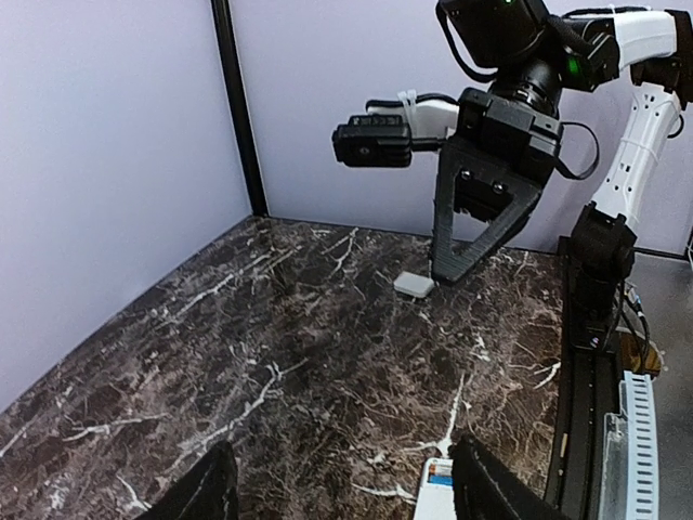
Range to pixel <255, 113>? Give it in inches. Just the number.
33.5
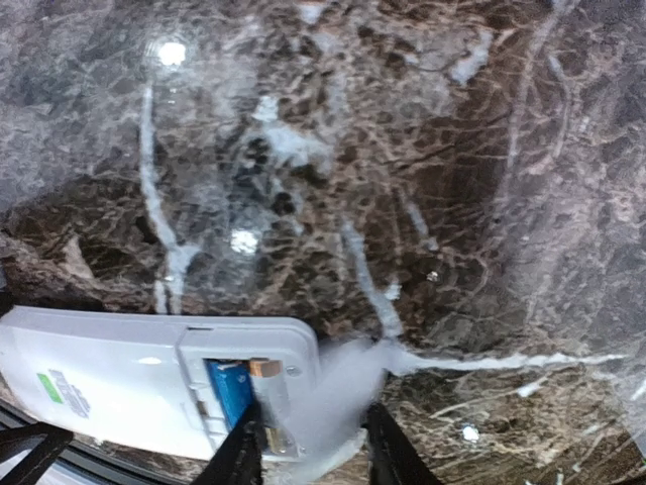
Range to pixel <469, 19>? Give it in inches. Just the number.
2.4
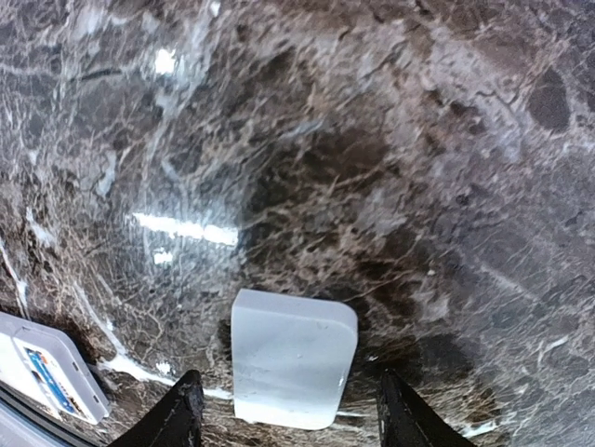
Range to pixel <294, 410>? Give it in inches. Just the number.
3.9
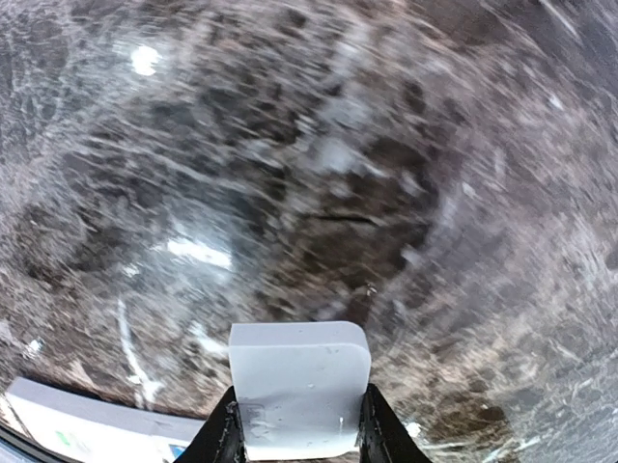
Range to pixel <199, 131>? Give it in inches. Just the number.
3.5
